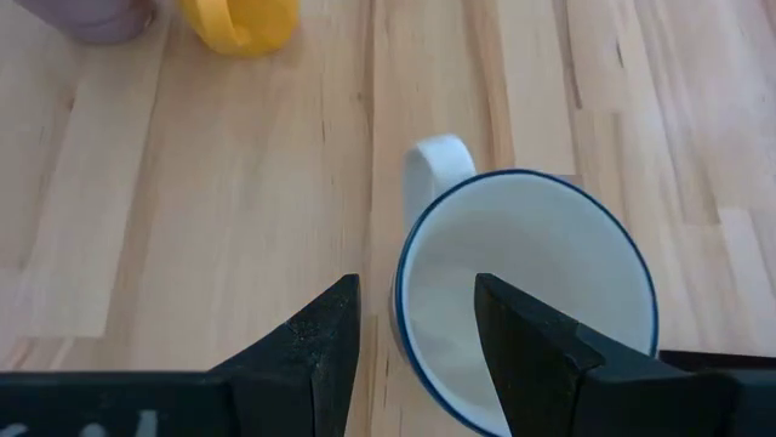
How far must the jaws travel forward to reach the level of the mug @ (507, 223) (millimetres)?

~44 mm.

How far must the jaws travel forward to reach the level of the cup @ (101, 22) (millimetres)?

~164 mm.

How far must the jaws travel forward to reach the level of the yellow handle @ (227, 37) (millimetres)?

~120 mm.

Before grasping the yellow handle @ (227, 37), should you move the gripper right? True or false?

False.

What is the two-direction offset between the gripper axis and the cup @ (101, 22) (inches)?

Left: 7 in, up: 3 in.

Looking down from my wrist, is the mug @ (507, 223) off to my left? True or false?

False.

